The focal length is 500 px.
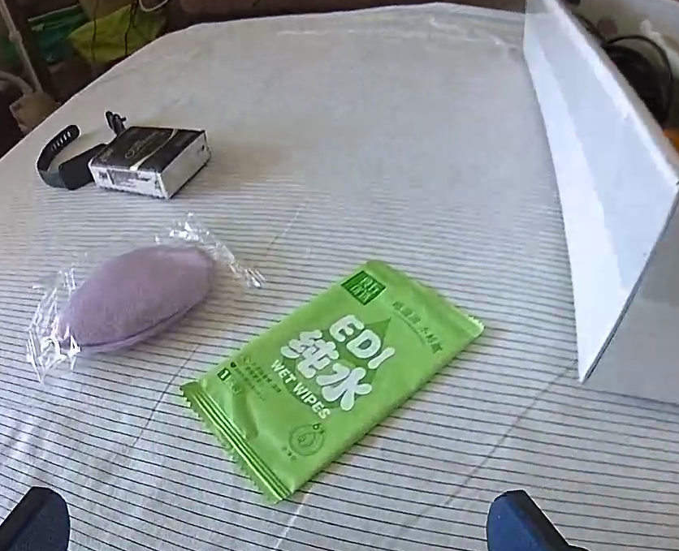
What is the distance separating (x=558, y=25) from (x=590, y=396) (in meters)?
0.21

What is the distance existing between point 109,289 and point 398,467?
0.543ft

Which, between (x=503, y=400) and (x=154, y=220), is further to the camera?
(x=154, y=220)

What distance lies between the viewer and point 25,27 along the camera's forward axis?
108.4cm

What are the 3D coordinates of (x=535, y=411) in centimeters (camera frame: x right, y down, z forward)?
(8.3, 5.4, 19.3)

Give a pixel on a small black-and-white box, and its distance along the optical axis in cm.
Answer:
(152,157), 31.2 cm

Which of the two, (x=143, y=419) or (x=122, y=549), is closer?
(x=122, y=549)

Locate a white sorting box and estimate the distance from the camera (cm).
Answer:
(654, 217), 13.3 cm

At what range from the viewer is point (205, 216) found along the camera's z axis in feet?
1.00

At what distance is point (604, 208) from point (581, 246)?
4.0 centimetres

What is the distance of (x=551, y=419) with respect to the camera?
0.19 m

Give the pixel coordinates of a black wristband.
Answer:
(49, 160)

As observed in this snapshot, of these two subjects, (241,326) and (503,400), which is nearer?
(503,400)

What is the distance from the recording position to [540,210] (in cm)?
28.6

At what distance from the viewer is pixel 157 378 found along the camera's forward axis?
217 mm

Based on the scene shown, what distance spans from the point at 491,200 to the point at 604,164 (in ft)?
0.36

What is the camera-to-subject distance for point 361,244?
27.3 cm

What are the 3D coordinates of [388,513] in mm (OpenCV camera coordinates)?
(20, 86, 168)

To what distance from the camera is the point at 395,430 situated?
0.632 ft

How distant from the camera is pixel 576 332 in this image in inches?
8.72
